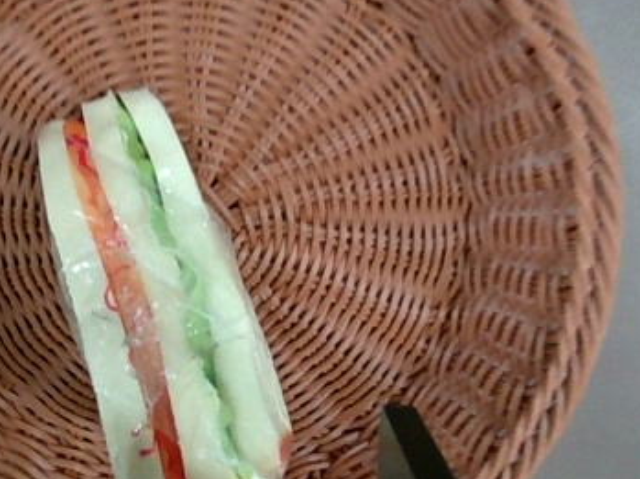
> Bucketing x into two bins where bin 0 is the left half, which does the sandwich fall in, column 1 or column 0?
column 0
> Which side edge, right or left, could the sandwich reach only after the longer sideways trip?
right
